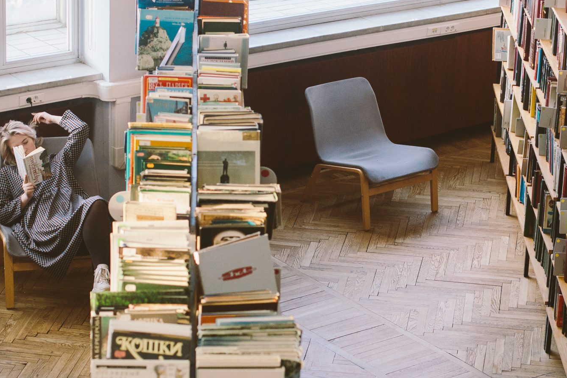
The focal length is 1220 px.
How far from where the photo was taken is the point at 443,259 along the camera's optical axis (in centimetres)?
786

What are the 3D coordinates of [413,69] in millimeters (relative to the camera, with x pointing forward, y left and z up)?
(9709, -1035, 953)

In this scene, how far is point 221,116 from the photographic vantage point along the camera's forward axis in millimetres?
4919

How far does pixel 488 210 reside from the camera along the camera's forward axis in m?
8.68

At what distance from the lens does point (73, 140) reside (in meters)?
7.13

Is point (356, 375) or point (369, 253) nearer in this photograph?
point (356, 375)

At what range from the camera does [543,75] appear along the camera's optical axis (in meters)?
7.11

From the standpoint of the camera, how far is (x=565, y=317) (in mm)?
6277

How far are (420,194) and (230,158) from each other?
14.5 feet

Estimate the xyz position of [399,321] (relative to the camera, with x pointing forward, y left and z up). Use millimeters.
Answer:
(7025, -676, -770)

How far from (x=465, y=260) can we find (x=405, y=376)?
1.63 metres

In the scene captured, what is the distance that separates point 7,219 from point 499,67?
4495 millimetres

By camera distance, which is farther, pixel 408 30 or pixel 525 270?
pixel 408 30

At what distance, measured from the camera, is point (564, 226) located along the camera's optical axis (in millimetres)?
6260

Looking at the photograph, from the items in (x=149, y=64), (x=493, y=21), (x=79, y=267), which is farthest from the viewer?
(x=493, y=21)

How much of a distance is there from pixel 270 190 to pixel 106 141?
158 inches

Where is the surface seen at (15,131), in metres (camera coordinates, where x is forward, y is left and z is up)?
(7.19, 1.56, 0.33)

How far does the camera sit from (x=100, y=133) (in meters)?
8.26

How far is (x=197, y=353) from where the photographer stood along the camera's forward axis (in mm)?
3432

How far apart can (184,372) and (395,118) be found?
6.66 m

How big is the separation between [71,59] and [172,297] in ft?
16.0

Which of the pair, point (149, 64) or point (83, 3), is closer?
point (149, 64)

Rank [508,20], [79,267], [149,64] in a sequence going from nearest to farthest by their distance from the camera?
[149,64]
[79,267]
[508,20]
